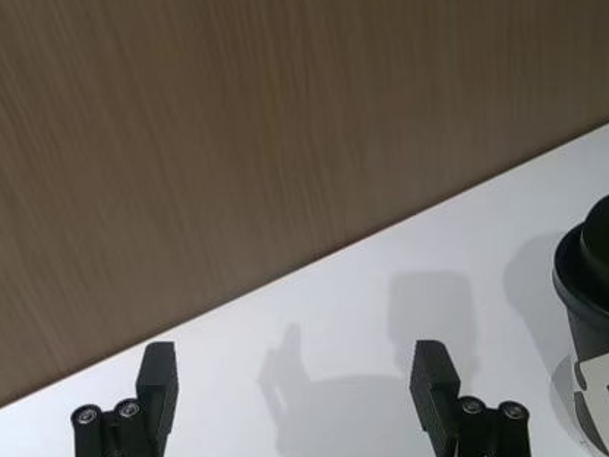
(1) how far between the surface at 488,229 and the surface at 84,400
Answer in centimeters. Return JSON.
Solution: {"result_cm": 30.8}
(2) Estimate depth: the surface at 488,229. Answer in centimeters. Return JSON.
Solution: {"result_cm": 43.7}
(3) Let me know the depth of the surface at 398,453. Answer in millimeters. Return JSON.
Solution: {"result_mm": 280}
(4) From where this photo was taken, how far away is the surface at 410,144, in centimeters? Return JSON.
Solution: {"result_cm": 45.6}
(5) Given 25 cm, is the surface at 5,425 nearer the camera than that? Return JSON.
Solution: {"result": false}
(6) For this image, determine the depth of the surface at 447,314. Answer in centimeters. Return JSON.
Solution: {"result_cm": 36.3}
